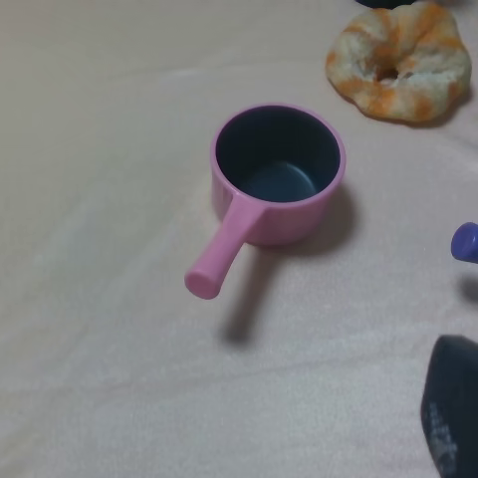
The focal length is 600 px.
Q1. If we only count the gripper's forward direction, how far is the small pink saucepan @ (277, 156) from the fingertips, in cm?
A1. 33.2

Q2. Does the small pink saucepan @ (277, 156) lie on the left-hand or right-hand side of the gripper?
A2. right

